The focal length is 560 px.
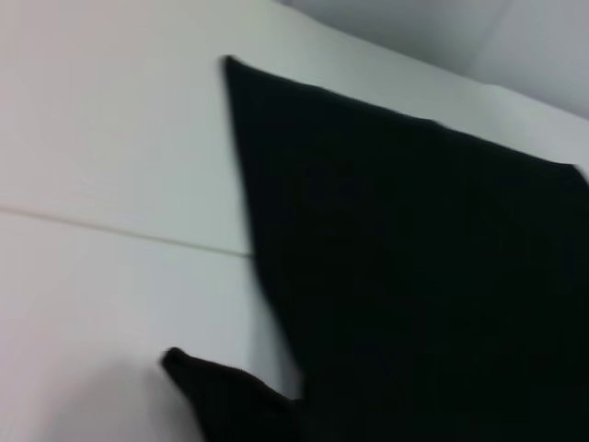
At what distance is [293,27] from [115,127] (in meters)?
0.440

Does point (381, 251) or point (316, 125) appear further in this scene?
point (316, 125)

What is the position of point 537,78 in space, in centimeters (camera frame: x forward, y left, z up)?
(102.5, -45.1, 26.4)

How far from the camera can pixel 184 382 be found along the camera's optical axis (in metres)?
0.264

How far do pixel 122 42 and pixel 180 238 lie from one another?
27.1 cm

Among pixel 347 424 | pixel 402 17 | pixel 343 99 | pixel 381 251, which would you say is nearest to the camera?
pixel 347 424

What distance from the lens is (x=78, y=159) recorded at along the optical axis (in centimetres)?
38.0

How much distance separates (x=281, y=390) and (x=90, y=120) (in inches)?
9.90

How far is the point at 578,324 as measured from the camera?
1.546 feet

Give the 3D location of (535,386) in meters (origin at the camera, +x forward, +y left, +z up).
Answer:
(0.383, -0.167, -0.110)

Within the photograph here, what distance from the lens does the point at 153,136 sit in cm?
43.8

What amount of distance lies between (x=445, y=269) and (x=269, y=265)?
0.160m

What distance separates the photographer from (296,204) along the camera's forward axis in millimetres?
442

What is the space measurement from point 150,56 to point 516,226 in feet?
1.304

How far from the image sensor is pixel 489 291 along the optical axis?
45.2 cm

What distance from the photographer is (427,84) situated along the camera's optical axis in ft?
2.775

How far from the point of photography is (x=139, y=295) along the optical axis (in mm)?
313

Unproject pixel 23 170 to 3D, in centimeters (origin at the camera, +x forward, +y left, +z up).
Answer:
(35.0, 16.4, 3.3)

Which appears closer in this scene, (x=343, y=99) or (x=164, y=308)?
(x=164, y=308)

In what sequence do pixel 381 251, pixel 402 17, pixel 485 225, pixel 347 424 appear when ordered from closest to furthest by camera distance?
pixel 347 424 → pixel 381 251 → pixel 485 225 → pixel 402 17

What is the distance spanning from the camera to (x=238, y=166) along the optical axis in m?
0.455

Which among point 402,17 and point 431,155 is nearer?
point 431,155

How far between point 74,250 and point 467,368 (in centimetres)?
25.5
